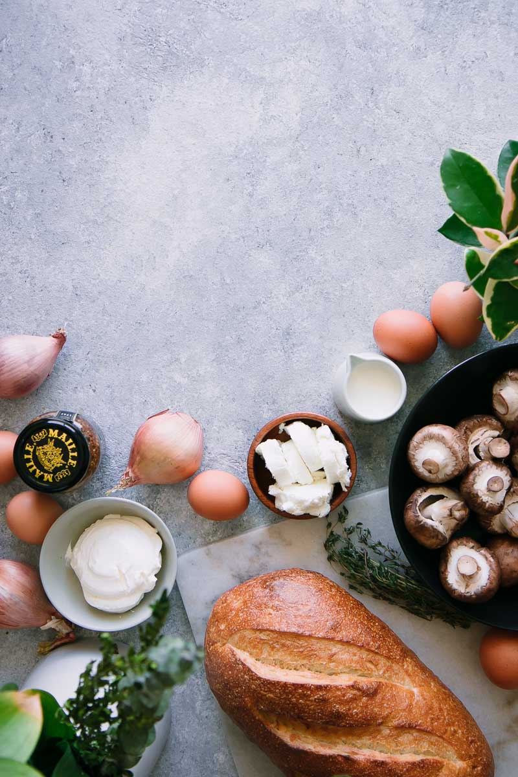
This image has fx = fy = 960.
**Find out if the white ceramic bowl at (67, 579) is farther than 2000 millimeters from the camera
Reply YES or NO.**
NO

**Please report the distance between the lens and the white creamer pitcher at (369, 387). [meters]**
0.856 meters

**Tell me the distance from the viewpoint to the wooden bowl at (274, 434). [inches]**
33.5 inches

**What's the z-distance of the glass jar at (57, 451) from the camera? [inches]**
32.1 inches

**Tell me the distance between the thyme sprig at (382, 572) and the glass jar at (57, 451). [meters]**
0.303 meters

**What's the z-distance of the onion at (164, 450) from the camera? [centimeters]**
83.8 centimeters

